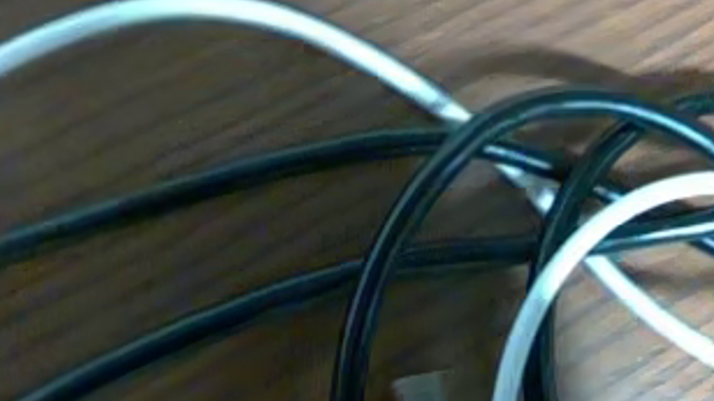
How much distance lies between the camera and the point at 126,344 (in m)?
0.108

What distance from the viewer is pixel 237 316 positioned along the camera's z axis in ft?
0.358

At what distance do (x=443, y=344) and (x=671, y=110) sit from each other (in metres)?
0.050

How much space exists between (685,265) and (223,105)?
76mm

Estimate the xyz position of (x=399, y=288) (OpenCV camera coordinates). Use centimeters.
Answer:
(0.7, 1.3, 11.2)

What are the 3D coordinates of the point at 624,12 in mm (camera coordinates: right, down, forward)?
(44, -31, 120)

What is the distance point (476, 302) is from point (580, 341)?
0.018 meters

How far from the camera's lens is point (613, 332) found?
0.114 m

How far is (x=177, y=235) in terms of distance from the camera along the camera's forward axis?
0.364ft

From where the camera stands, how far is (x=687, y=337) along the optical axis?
0.111 metres

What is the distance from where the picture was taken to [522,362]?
4.16 inches

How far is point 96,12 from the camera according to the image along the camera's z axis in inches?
4.42

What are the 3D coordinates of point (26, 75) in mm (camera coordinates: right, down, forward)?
(-44, -17, 112)

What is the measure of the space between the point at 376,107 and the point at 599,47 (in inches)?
1.49

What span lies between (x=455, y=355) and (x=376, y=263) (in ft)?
0.063

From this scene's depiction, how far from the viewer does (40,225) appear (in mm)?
108

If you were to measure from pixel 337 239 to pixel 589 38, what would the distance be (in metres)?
0.052

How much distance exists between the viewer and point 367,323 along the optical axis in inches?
4.18
